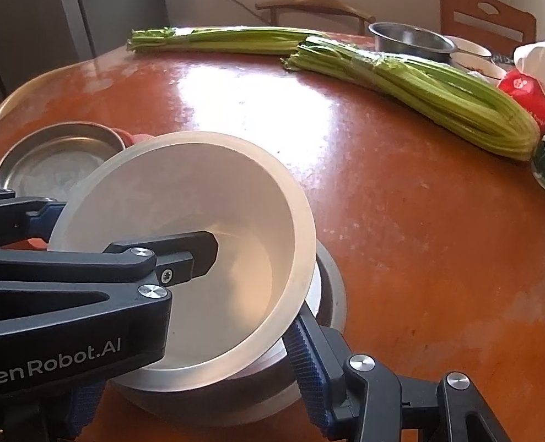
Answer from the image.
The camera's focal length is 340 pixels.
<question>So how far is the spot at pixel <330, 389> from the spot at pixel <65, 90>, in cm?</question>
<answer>64.2 cm</answer>
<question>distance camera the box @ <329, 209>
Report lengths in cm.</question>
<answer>not in view</answer>
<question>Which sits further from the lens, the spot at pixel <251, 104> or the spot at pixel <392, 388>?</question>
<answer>the spot at pixel <251, 104></answer>
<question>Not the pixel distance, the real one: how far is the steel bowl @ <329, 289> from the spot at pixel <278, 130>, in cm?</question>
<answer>24.3 cm</answer>
